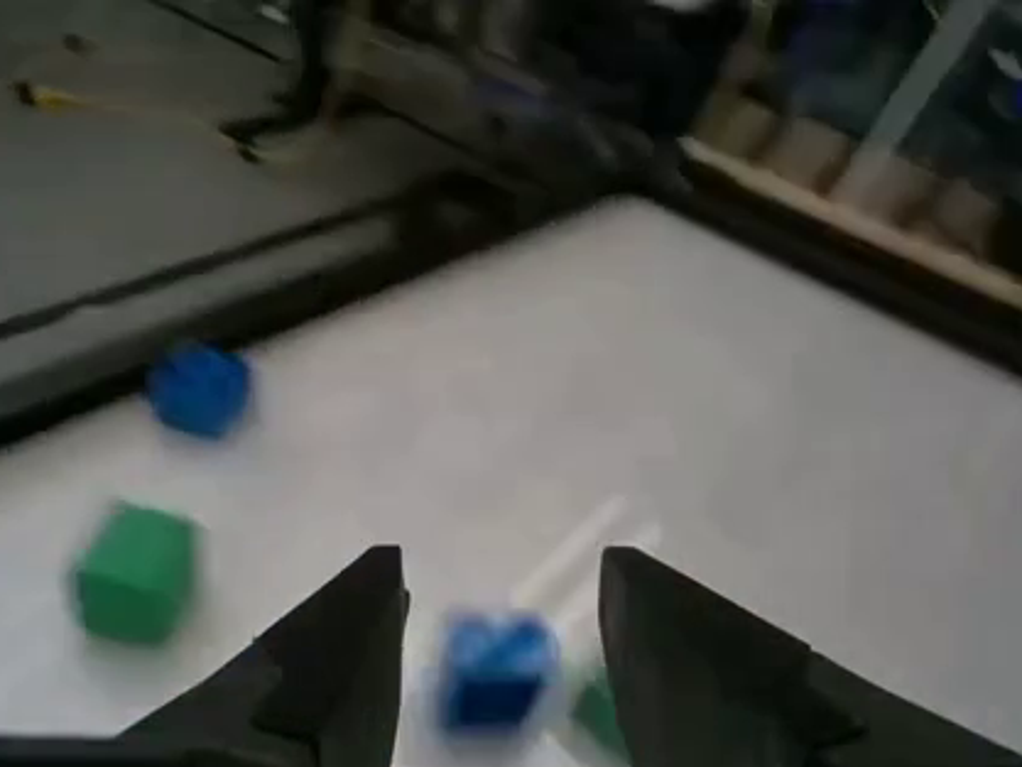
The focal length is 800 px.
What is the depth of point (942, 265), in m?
0.567
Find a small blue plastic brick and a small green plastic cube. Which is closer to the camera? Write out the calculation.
Small blue plastic brick: pixel (199, 381), depth ≈ 31.9 cm
Small green plastic cube: pixel (136, 564), depth ≈ 23.5 cm
Compare the depths: 23.5 < 31.9
Closer to the camera: small green plastic cube
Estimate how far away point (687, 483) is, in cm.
35.3
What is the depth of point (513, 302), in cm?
45.2
